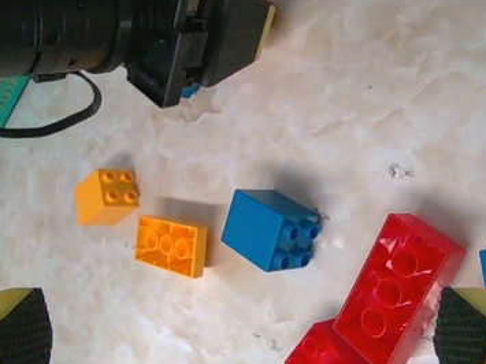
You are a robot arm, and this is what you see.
The separation between the fingertips and the blue lego seen at 270,229 measures 18.8 cm.
For the fingertips to be even with the orange brick seen at 106,195, the arm must advance 26.5 cm.
To line up with the orange brick seen at 106,195, the gripper must shift left.
The approach-axis offset between the TCP and the red lego seen at 392,304 is 10.7 cm.
Compared with the fingertips, the red lego seen at 392,304 sits off to the side by 6.6 cm to the right.
